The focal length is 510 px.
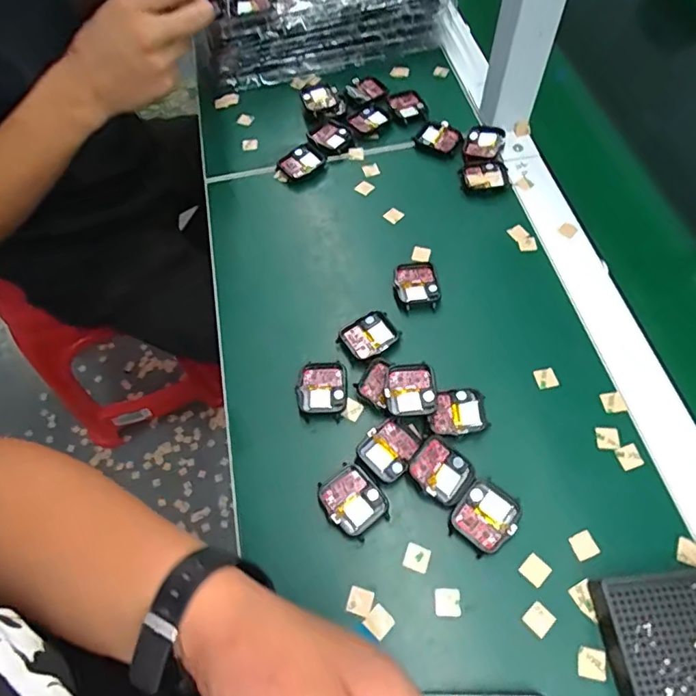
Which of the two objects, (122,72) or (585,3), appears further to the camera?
(585,3)

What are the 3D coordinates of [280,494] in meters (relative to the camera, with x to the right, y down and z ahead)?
(-0.050, 0.108, 0.377)

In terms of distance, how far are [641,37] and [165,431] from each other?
4.978 feet

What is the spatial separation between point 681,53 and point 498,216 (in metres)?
1.236

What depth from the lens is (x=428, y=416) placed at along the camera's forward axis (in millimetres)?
372

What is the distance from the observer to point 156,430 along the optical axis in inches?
46.40

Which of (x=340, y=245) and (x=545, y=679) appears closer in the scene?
(x=545, y=679)

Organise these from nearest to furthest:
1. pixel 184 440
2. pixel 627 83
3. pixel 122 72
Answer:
1. pixel 122 72
2. pixel 184 440
3. pixel 627 83

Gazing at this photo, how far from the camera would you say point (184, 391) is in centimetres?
106.6

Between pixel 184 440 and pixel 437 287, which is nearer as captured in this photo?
pixel 437 287

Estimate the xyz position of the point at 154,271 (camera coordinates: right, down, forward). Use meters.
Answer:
(-0.262, -0.104, 0.693)

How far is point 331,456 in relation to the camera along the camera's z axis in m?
0.383

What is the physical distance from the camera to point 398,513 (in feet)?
1.154

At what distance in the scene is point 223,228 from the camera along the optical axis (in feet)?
1.659

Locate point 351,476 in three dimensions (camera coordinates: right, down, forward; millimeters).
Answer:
(2, 91, 361)

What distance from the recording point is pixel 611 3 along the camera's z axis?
3.992 feet

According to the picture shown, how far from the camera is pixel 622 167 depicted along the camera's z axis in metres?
0.632

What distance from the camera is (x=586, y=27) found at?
1274 mm

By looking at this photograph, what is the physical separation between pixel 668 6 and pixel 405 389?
54.00 inches

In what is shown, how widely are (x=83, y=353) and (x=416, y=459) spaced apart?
1121mm

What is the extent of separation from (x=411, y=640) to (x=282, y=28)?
580mm

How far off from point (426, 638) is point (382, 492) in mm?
92

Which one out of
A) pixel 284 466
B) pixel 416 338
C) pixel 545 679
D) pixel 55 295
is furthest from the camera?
pixel 55 295
